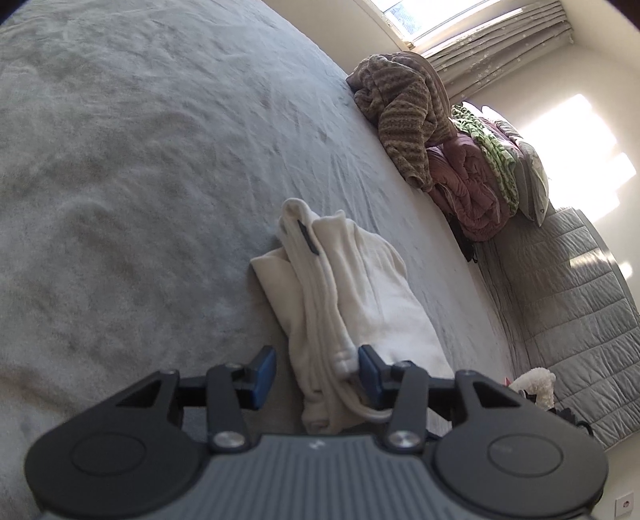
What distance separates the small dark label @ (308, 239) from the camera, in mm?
185 mm.

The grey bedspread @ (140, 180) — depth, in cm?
14.8 cm.

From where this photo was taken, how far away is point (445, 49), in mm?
1664 mm.

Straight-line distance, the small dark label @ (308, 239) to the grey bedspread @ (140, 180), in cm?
11.1 cm.

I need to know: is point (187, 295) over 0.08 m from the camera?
Yes.

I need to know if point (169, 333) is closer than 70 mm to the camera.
No.

